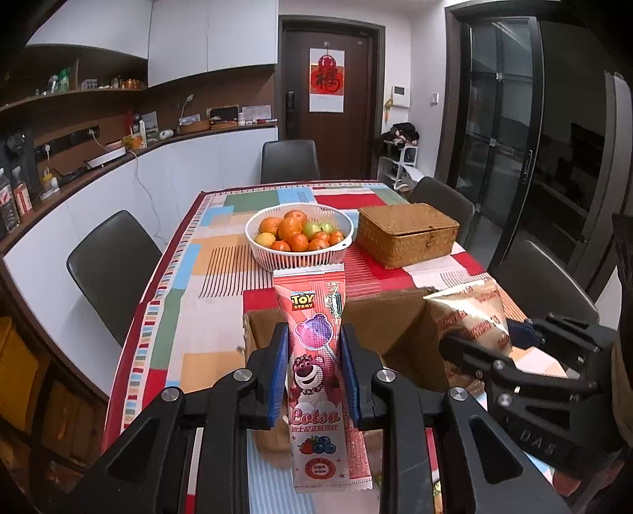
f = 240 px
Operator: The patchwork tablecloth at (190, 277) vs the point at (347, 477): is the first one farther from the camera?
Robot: yes
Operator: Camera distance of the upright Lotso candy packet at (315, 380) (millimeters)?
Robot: The depth is 108 mm.
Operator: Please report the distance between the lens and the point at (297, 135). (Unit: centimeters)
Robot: Maybe 204.3 cm.
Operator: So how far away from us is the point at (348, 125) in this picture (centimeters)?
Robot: Depth: 205.5 cm.
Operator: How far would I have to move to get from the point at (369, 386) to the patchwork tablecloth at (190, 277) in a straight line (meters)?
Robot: 0.534 m or so.
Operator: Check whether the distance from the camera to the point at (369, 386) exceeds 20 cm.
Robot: no
